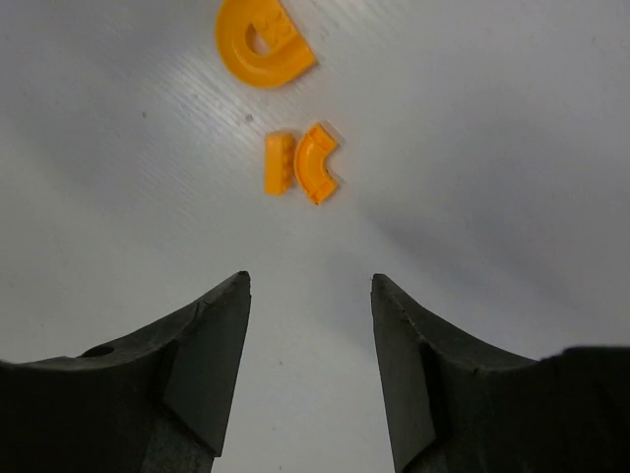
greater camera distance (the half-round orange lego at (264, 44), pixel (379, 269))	Pixel (379, 269).
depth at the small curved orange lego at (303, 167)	20.9 centimetres.
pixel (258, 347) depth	27.3 centimetres.
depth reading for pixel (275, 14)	18.2 centimetres.
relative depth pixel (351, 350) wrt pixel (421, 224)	4.3 centimetres.
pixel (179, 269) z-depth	25.9 centimetres.
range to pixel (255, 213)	23.3 centimetres.
